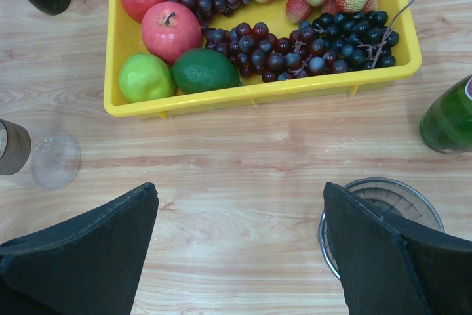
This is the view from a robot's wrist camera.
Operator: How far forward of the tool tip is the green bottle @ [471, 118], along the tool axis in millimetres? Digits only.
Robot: 103
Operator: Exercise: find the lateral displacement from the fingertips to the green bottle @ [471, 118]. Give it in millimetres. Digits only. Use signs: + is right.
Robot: 211
